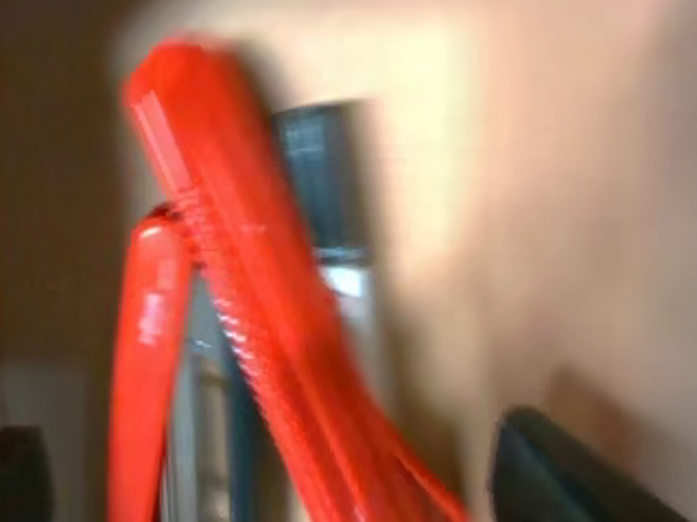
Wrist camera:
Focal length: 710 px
Find the distance between the point at column 433, row 164 and the camera. Reply in plain English. Judging by eye, the point at column 433, row 164 is 178 millimeters from the camera.
Work out how far the point at column 433, row 164 is from the point at column 374, row 143. Reply in plain English. The point at column 433, row 164 and the point at column 374, row 143 are 16 millimeters apart.
What's the camera depth reading for the point at column 374, row 143? Reply in plain English. The estimated depth of the point at column 374, row 143 from the camera is 177 millimeters.
I'd like the distance from the camera to the point at column 335, row 394. Reply in plain English. The image puts the point at column 335, row 394 at a depth of 170 millimeters.
Say the depth of the point at column 49, row 363. Reply in plain English. The estimated depth of the point at column 49, row 363 from the camera is 192 millimeters.
